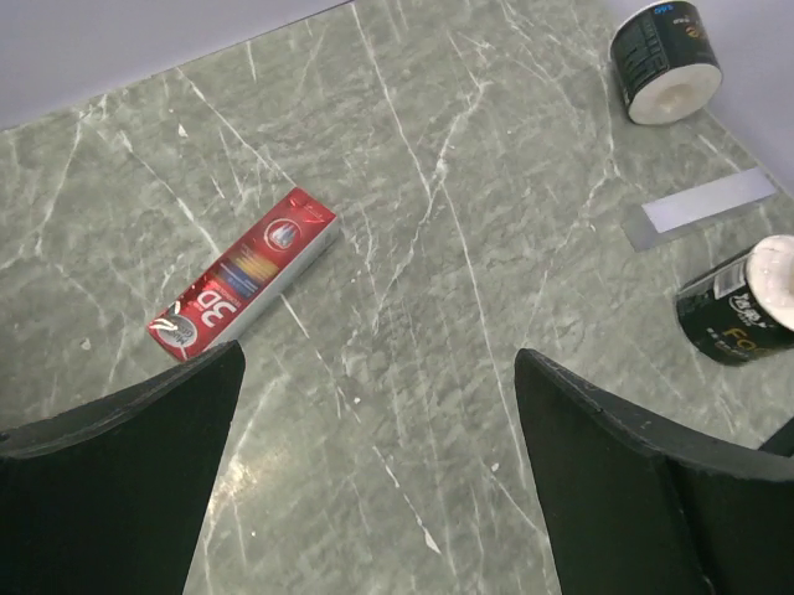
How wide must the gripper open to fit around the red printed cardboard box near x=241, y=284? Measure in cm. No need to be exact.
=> 6 cm
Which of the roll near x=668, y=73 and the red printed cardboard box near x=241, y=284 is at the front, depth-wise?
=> the red printed cardboard box
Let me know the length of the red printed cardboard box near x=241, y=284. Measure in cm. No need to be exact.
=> 19 cm
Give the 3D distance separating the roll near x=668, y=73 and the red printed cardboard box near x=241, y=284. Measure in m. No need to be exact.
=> 0.51 m
